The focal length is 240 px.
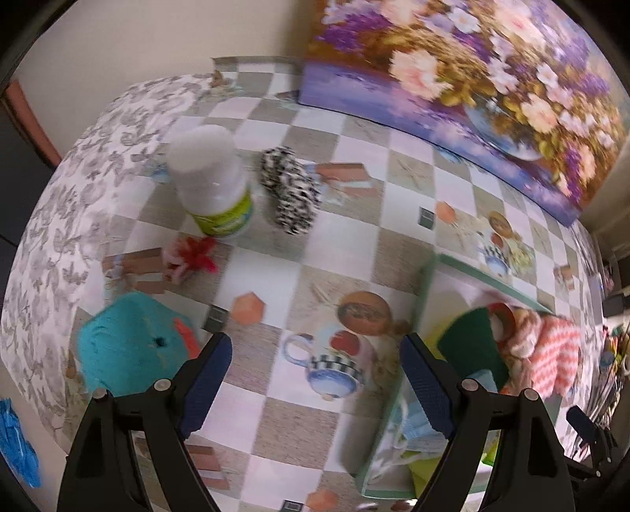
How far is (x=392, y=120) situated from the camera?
28.5 cm

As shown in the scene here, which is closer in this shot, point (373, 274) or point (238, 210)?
point (238, 210)

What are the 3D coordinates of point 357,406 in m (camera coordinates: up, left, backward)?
(-0.119, -0.039, -0.186)

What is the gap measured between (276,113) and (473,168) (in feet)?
1.011

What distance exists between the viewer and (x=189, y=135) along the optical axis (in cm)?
13.7

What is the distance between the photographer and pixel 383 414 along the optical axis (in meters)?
0.184

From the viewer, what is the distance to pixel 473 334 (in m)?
0.180

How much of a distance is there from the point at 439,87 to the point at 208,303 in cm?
38.3

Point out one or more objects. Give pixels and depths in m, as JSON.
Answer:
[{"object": "red flower clip", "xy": [193, 256], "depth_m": 0.195}, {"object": "tray", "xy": [425, 284], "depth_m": 0.203}, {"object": "teal soft toy", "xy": [134, 351], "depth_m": 0.105}, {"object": "black-and-white scrunchie", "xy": [291, 197], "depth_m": 0.195}, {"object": "white pill bottle", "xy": [211, 185], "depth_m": 0.145}]

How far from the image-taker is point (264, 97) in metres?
0.301

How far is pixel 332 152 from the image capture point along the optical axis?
268 millimetres

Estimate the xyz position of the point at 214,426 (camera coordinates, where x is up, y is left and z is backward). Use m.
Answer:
(-0.138, 0.088, -0.169)

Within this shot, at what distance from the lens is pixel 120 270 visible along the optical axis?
0.202 meters

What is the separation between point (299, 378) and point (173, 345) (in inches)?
4.38

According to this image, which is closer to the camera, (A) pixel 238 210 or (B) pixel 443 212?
(A) pixel 238 210

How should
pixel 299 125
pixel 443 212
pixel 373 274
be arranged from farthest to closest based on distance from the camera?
pixel 299 125 → pixel 443 212 → pixel 373 274

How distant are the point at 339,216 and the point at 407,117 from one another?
19.7 cm

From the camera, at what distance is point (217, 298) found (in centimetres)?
20.6
